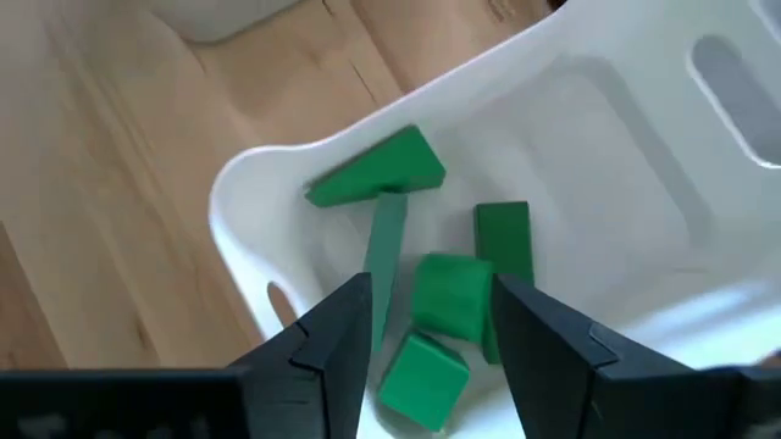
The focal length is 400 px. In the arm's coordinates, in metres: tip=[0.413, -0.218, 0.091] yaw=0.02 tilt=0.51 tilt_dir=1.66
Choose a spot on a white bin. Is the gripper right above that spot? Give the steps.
White bin: at (587, 123)
Going straight down, the gripper lands at: (427, 285)
Offset right in the image ≈ 0.086 m
Offset up in the image ≈ 0.084 m
Image right, in the arm's axes = (cos(yaw), sin(yaw)) = (cos(0.02), sin(0.02)) = (1.000, 0.020)
Image up, in the arm's axes = (-sin(yaw), cos(yaw)) = (-0.020, 1.000)
Move = offset right × image right + offset up × image up = 0.086 × (1.000, 0.020) + 0.084 × (-0.020, 1.000) = (0.084, 0.086) m
Goal = tip + move = (0.413, -0.218) + (0.084, 0.086) = (0.497, -0.132) m
Distance to move = √(0.084² + 0.086²) = 0.120 m
Lined up (within 0.02 m)? 0.120 ≥ 0.02, so no
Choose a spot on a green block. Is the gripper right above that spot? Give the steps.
Green block: at (399, 166)
Going straight down, the gripper lands at: (427, 285)
Offset right in the image ≈ -0.013 m
Offset up in the image ≈ 0.053 m
Image right, in the arm's axes = (cos(yaw), sin(yaw)) = (cos(0.02), sin(0.02)) = (1.000, 0.020)
Image up, in the arm's axes = (-sin(yaw), cos(yaw)) = (-0.020, 1.000)
Move = offset right × image right + offset up × image up = -0.013 × (1.000, 0.020) + 0.053 × (-0.020, 1.000) = (-0.014, 0.053) m
Goal = tip + move = (0.413, -0.218) + (-0.014, 0.053) = (0.399, -0.165) m
Distance to move = √((-0.014)² + 0.053²) = 0.055 m
Lined up (within 0.02 m)? 0.055 ≥ 0.02, so no
